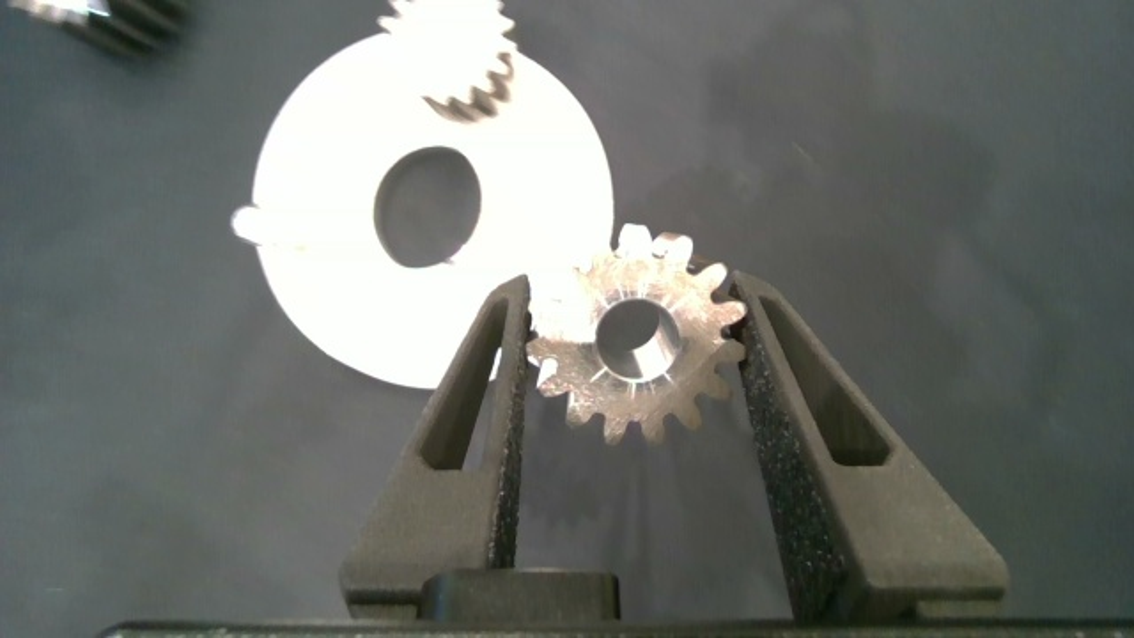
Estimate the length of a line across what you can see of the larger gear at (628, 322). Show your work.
Physical span ≈ 3.7 cm
Opposite edges: (591, 265), (695, 427)
Span in the image = sqrt((695 - 591)^2 + (427 - 265)^2) = 193 px
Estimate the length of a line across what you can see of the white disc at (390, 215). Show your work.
Physical span ≈ 13.8 cm
Opposite edges: (280, 303), (559, 81)
Span in the image = sqrt((559 - 280)^2 + (303 - 81)^2) = 357 px
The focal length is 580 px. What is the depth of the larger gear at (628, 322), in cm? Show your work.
Distance = focal length * physical span / span in the image = 580 * 3.7 / 193 = 11.1 cm
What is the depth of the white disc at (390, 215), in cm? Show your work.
Distance = focal length * physical span / span in the image = 580 * 13.8 / 357 = 22.4 cm
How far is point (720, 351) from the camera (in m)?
0.107
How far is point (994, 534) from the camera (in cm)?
20.4
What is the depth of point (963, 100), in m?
0.208
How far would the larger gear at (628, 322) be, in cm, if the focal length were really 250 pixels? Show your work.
Distance = focal length * physical span / span in the image = 250 * 3.7 / 193 = 4.8 cm
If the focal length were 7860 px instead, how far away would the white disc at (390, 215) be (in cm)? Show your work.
Distance = focal length * physical span / span in the image = 7860 * 13.8 / 357 = 303.8 cm
